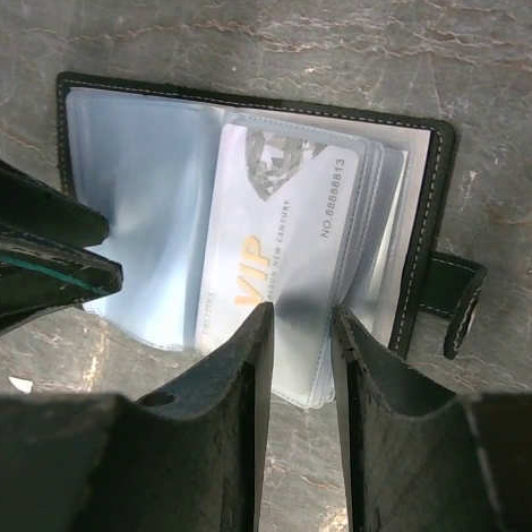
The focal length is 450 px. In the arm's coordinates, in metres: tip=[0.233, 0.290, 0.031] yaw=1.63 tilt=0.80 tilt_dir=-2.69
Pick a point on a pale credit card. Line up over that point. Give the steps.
Pale credit card: pixel (284, 187)
Where the gripper would land: (305, 310)
Gap right in the picture ~ -0.006 m
Gap up in the picture ~ 0.042 m
Picture right, in the arm's axes = (cos(yaw), sin(yaw)) = (cos(1.63), sin(1.63)) = (-0.059, 0.998)
Picture up, in the arm's axes = (-sin(yaw), cos(yaw)) = (-0.998, -0.059)
Move = gap right * picture right + gap up * picture up = -0.006 * (-0.059, 0.998) + 0.042 * (-0.998, -0.059) = (-0.042, -0.008) m
Target = tip + move = (0.233, 0.290) + (-0.042, -0.008) = (0.191, 0.282) m
Length of the move = sqrt((-0.042)**2 + (-0.008)**2) = 0.043 m
Already lined up (within 0.02 m)? 0.043 >= 0.02, so no
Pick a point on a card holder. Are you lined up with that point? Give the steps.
Card holder: pixel (239, 203)
Where the gripper would land: (305, 310)
Gap right in the picture ~ -0.024 m
Gap up in the picture ~ 0.036 m
Picture right, in the arm's axes = (cos(yaw), sin(yaw)) = (cos(1.63), sin(1.63)) = (-0.059, 0.998)
Picture up, in the arm's axes = (-sin(yaw), cos(yaw)) = (-0.998, -0.059)
Move = gap right * picture right + gap up * picture up = -0.024 * (-0.059, 0.998) + 0.036 * (-0.998, -0.059) = (-0.035, -0.026) m
Target = tip + move = (0.233, 0.290) + (-0.035, -0.026) = (0.198, 0.264) m
Length of the move = sqrt((-0.035)**2 + (-0.026)**2) = 0.044 m
Lined up (within 0.02 m)? 0.044 >= 0.02, so no
